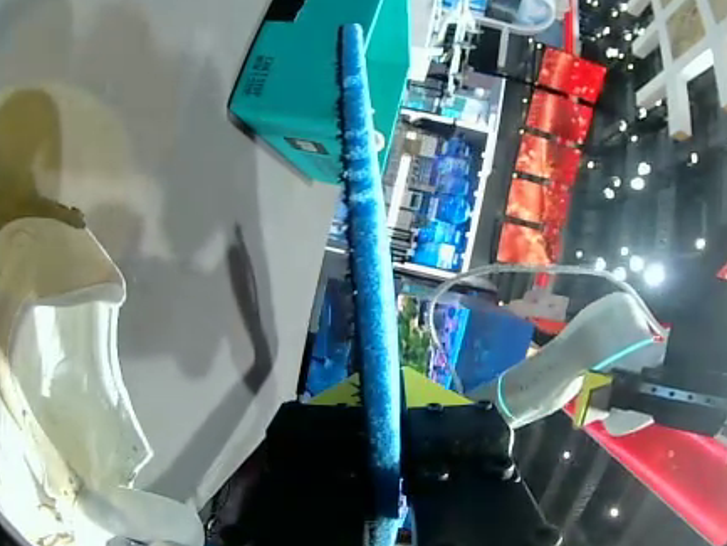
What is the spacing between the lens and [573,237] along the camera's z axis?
6124mm

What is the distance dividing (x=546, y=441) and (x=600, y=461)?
1.420 meters

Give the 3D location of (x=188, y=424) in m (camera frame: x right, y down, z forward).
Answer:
(-0.245, 0.212, 0.419)

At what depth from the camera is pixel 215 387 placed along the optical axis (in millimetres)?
490

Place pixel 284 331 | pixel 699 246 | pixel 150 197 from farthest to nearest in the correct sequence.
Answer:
pixel 699 246
pixel 284 331
pixel 150 197

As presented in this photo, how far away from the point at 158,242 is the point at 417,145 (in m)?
6.568

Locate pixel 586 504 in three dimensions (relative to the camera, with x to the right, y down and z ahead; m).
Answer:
(3.441, 3.959, 4.030)

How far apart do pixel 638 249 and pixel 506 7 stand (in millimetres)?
4810

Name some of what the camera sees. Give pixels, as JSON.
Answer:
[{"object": "insole", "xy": [360, 225]}, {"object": "shoe", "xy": [41, 377]}]

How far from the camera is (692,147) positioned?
11.244 ft

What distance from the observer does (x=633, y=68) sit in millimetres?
4569

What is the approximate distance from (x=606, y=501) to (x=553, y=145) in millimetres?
6568

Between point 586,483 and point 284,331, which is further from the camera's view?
point 586,483

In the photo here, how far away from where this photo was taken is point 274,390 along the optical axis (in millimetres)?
779

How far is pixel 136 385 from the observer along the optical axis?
305 millimetres

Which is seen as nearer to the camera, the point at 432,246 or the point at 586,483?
the point at 586,483

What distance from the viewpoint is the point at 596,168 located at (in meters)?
5.681

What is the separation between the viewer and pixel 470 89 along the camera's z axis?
593.3cm
